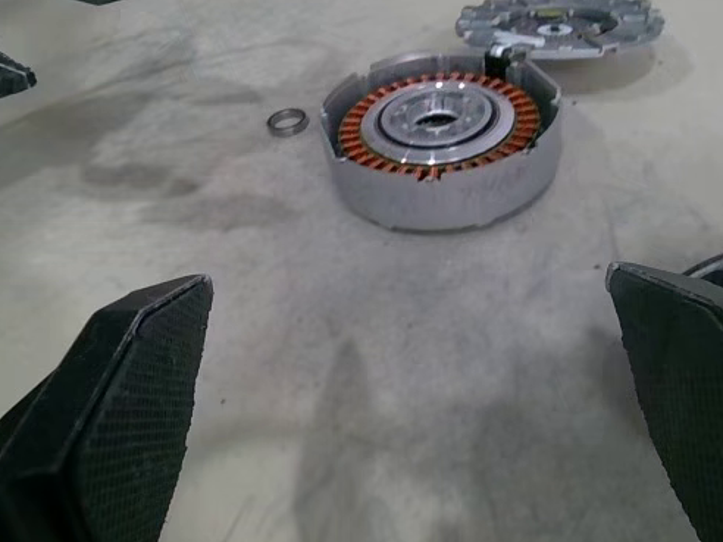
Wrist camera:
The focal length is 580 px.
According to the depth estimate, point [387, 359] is 17.4 cm from the camera.
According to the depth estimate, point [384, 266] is 20.1 cm from the camera.
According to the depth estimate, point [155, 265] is 21.6 cm from the camera.
